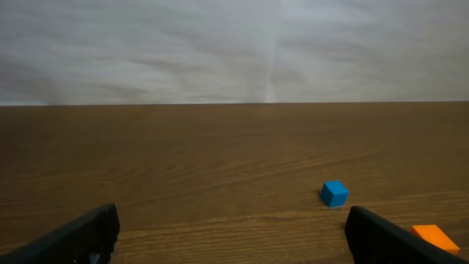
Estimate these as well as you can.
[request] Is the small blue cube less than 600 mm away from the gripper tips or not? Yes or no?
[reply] yes
